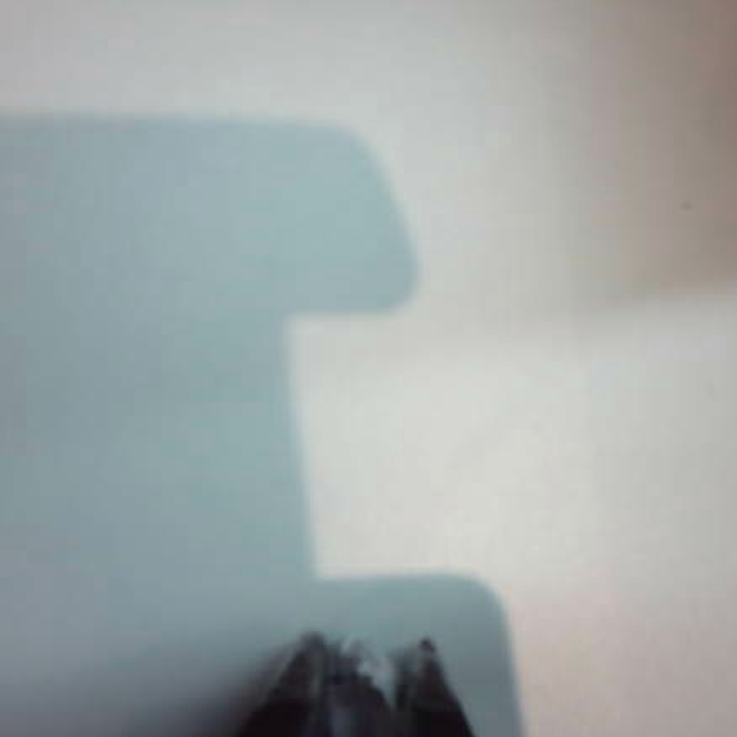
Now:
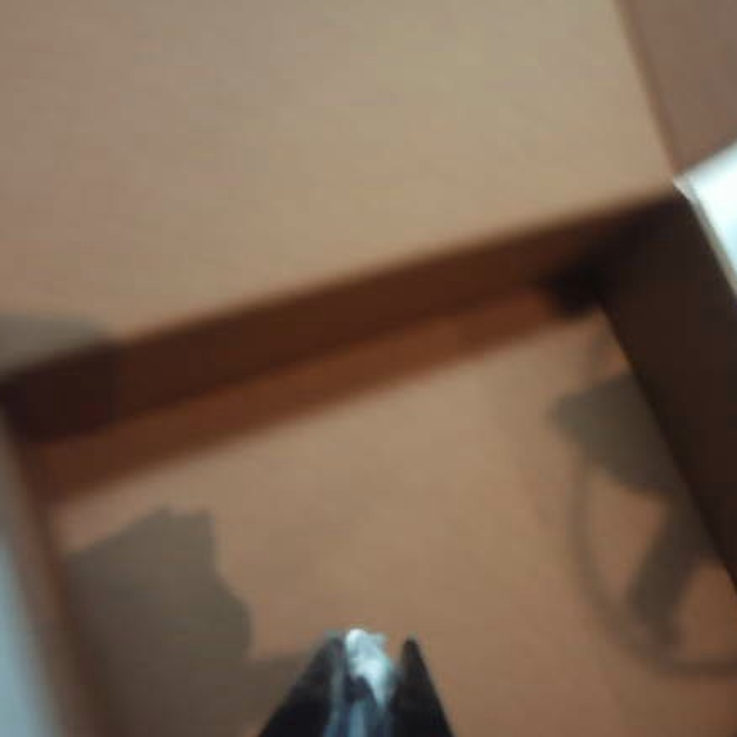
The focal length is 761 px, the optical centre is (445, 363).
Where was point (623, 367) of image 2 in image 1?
out of view
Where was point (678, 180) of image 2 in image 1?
out of view
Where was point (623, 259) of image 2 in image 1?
out of view
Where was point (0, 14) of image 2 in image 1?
out of view
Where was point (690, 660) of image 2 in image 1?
out of view
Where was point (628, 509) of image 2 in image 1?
out of view
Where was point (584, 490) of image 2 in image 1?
out of view
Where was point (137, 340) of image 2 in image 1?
out of view
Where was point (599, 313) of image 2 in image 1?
out of view
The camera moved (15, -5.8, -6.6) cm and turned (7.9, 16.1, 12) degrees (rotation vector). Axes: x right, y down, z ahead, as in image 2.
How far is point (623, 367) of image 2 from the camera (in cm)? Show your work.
Same point in image 1: out of view, so can't triangulate
Estimated depth ≈ 28.4 cm
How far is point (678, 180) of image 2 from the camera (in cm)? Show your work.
Same point in image 1: out of view, so can't triangulate
Estimated depth ≈ 23.9 cm
